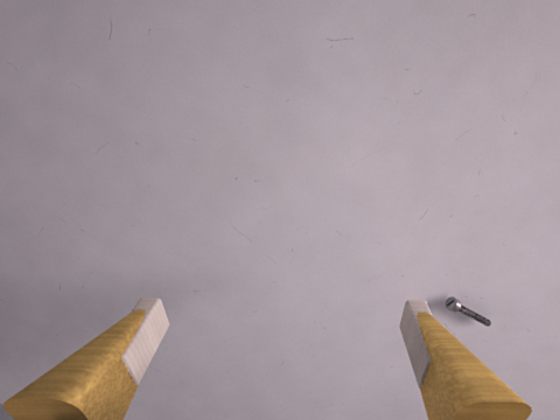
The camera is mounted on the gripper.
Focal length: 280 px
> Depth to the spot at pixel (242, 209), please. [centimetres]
Maybe 16.6 centimetres.
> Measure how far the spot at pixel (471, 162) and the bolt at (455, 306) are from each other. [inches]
~4.0 inches
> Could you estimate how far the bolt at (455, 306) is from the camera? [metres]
That's 0.178 metres.
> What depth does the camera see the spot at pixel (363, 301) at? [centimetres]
It's roughly 19.5 centimetres from the lens.
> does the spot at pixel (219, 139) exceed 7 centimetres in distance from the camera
Yes
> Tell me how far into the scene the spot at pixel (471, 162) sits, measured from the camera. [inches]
The spot at pixel (471, 162) sits about 5.4 inches away.
